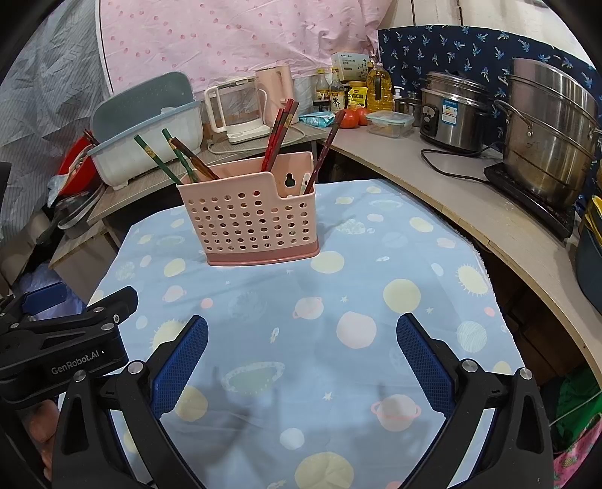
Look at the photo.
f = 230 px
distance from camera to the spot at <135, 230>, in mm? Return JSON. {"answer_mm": 492}
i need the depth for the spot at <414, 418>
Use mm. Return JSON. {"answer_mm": 172}
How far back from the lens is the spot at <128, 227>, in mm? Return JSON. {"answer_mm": 618}
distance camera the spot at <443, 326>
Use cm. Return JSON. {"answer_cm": 24.4}
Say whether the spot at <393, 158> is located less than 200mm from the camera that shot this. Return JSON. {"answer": false}
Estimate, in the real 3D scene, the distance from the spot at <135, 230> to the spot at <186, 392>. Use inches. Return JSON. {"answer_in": 18.4}
